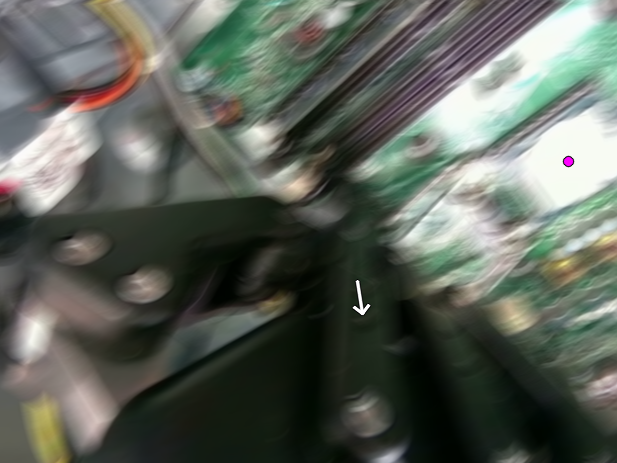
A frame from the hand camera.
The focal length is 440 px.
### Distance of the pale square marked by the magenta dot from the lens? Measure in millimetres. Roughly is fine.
154 millimetres

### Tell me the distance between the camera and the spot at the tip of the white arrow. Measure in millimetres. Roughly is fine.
85 millimetres

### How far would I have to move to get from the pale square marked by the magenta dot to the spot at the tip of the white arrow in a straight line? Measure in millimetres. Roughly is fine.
116 millimetres

